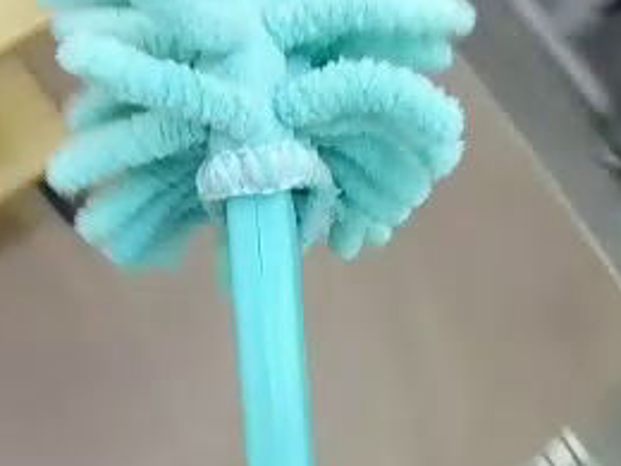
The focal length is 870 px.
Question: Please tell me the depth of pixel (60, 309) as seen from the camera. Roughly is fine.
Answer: Roughly 654 mm from the viewpoint.

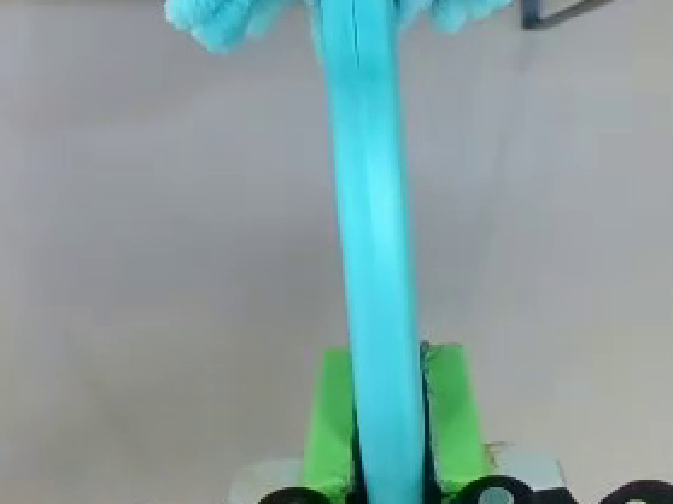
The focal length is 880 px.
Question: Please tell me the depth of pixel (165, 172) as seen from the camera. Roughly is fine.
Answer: Roughly 524 mm from the viewpoint.

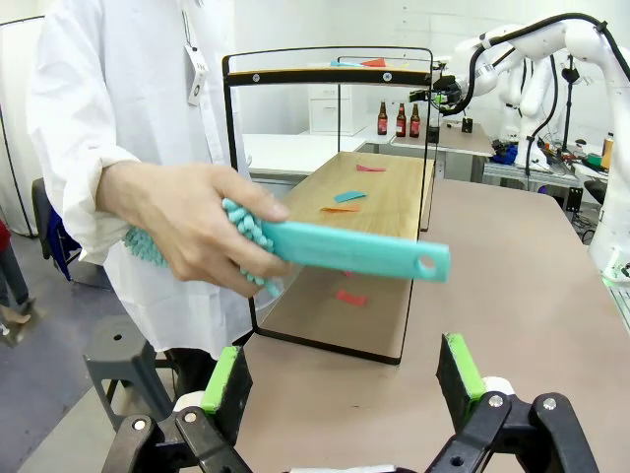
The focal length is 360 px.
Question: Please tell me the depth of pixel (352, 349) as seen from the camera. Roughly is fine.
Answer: Roughly 451 mm from the viewpoint.

